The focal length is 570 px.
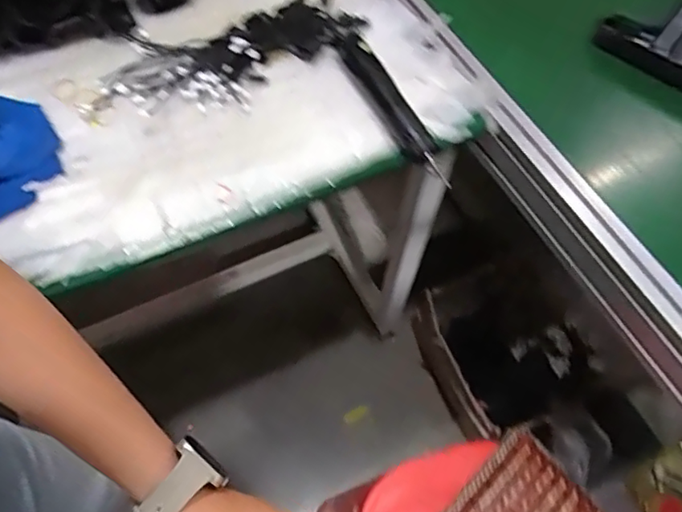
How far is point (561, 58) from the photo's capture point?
0.85m

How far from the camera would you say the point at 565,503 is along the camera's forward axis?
0.74 meters

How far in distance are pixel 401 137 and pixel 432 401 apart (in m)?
0.84

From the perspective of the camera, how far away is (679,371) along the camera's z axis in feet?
1.96

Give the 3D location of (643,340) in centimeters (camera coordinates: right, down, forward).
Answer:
(32.9, 9.2, 62.2)

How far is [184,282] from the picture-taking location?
1.36 metres

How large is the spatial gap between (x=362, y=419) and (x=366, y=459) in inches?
3.46

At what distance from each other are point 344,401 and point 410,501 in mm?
585

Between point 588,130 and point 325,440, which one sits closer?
point 588,130

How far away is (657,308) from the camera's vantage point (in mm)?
586

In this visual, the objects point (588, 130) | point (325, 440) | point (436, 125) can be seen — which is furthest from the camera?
point (325, 440)

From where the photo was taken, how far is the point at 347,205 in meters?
1.45

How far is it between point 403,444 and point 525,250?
1.678 ft

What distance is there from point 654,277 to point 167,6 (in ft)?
2.20

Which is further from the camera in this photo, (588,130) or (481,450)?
(588,130)

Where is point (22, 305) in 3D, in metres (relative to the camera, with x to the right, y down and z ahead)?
(-0.212, 0.032, 0.386)

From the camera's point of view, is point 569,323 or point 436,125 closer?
point 436,125

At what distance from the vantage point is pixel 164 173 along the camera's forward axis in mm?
639

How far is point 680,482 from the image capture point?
0.99m

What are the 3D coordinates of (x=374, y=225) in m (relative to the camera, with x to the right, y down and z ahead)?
(0.085, -0.077, 1.434)

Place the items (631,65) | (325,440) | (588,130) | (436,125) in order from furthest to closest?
(325,440) > (588,130) > (631,65) > (436,125)

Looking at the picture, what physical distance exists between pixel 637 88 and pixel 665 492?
696 millimetres

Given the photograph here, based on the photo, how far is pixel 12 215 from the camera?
22.99 inches
